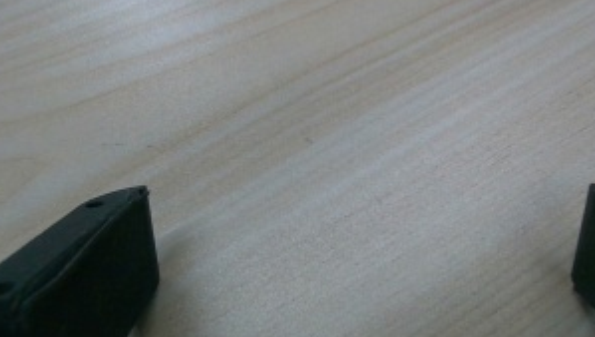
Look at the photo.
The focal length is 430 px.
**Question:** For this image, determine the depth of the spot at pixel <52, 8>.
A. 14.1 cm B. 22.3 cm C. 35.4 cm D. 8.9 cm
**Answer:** A. 14.1 cm

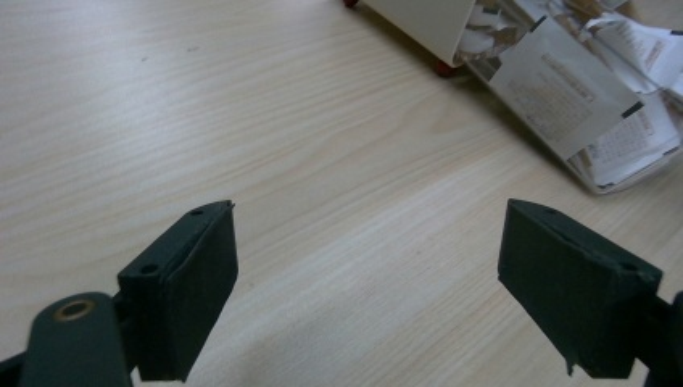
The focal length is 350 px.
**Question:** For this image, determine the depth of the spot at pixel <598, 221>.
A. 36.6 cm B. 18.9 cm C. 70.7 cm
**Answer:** B. 18.9 cm

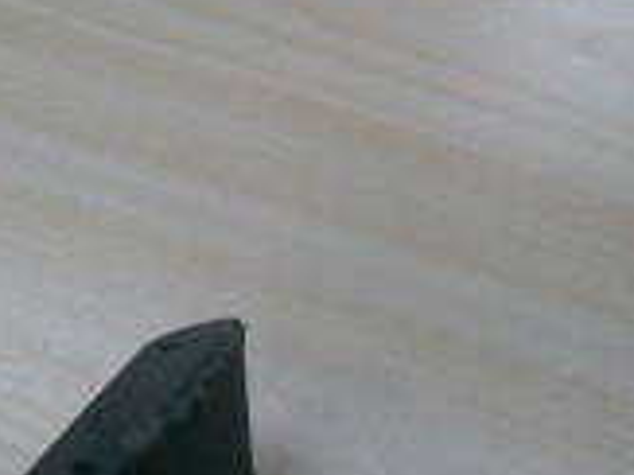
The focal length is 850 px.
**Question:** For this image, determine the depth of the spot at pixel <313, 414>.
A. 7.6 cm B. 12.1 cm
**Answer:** B. 12.1 cm

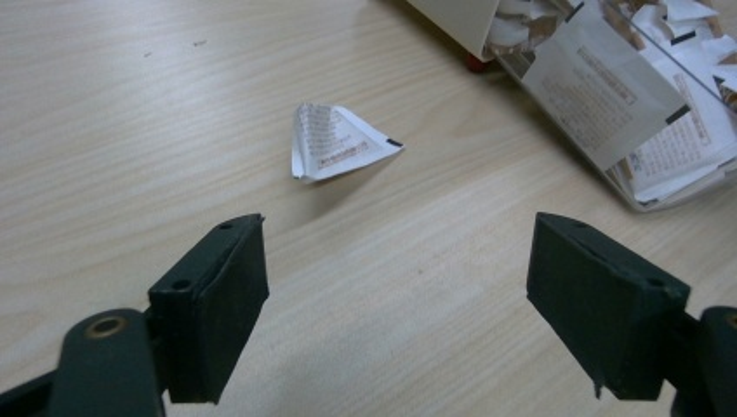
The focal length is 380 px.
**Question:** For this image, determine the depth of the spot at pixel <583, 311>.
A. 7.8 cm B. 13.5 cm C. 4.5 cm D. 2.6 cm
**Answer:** A. 7.8 cm

